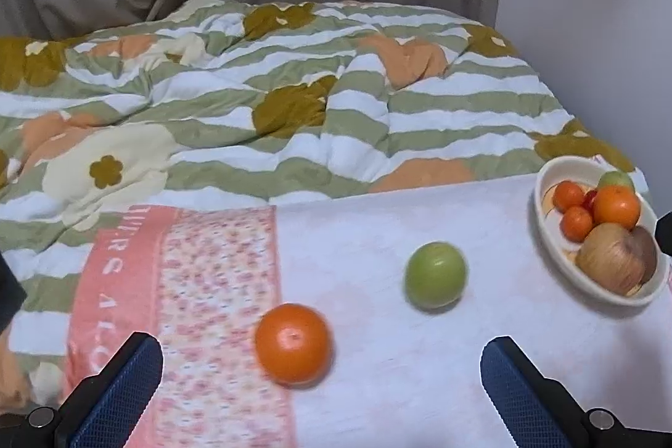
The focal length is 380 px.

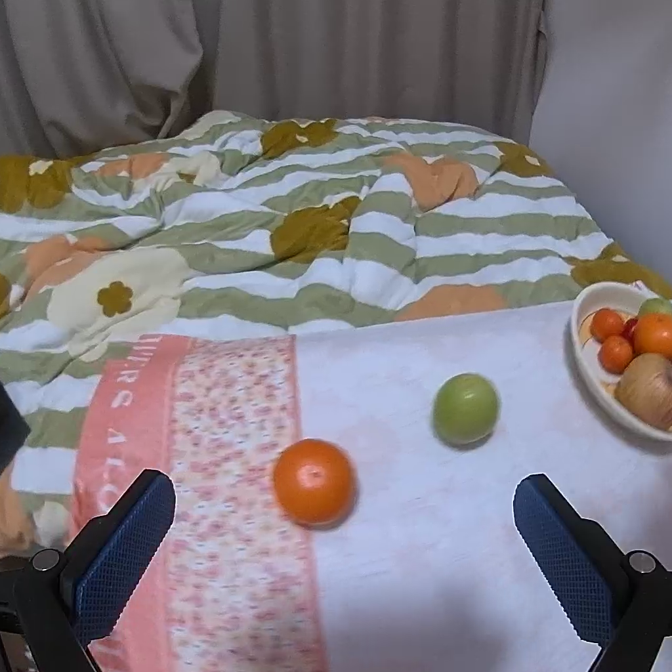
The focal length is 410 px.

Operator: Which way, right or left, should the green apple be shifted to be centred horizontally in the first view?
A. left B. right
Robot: A. left
